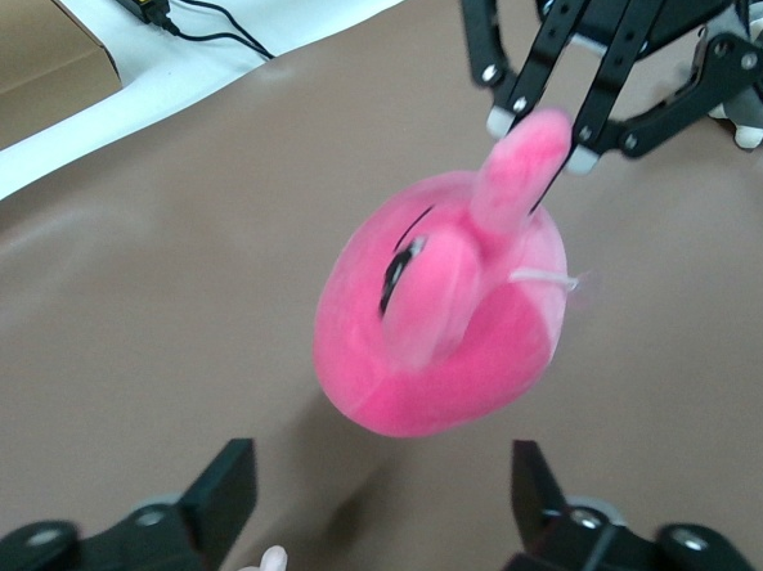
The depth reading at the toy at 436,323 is 19.9 cm.
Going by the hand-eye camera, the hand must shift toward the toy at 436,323 up.
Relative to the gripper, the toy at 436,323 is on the right.
